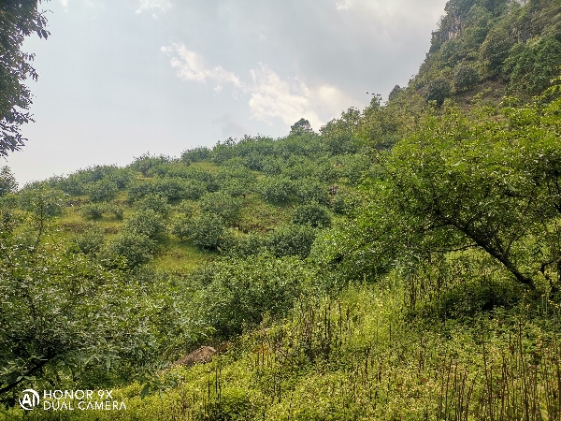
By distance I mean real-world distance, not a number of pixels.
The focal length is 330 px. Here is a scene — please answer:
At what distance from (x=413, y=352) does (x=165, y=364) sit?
16.4 feet

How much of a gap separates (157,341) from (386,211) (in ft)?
21.6

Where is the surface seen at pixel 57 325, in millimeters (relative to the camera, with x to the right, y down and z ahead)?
(-3376, 1734, 5031)

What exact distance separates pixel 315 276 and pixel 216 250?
2452 centimetres

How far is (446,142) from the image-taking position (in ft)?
29.3

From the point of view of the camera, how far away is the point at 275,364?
26.0 ft

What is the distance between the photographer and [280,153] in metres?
71.1

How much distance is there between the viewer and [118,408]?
7.43m

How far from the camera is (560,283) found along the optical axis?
706cm

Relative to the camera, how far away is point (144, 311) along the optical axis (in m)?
6.01

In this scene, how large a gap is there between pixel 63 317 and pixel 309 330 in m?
5.61

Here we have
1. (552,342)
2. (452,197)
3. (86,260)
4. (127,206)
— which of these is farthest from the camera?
(127,206)

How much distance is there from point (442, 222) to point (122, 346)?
25.5ft

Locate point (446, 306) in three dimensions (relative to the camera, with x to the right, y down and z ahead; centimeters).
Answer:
(439, 253, 879)

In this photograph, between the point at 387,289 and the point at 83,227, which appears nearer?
the point at 387,289

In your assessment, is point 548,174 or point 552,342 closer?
point 552,342

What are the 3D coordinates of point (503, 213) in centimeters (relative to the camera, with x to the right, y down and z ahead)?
(517, 8, 771)

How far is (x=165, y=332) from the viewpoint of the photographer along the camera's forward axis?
6223 mm

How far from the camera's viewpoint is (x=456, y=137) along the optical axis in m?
10.7

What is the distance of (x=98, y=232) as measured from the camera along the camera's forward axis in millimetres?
36125

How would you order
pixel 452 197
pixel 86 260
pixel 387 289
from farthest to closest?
pixel 387 289, pixel 452 197, pixel 86 260

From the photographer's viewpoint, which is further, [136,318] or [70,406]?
[70,406]

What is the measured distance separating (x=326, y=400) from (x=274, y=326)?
18.4 ft
